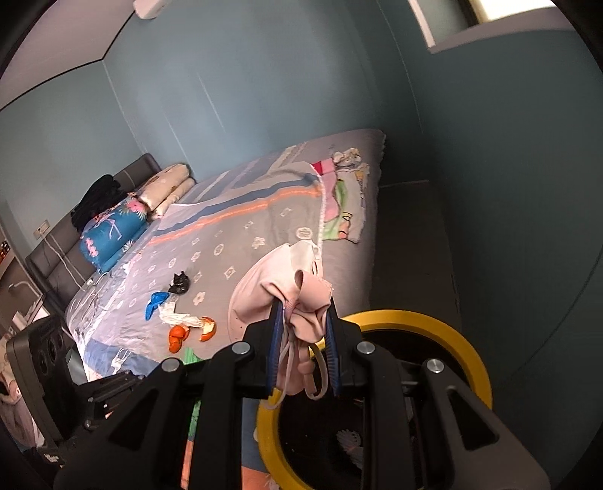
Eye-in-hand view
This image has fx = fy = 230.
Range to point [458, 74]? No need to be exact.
around 0.3 metres

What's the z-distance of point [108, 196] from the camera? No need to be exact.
around 1.3 metres

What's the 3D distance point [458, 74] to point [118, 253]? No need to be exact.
around 2.1 metres

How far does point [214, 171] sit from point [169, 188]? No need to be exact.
around 0.5 metres

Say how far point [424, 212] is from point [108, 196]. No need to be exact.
around 2.3 metres

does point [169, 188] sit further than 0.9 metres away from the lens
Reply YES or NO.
YES

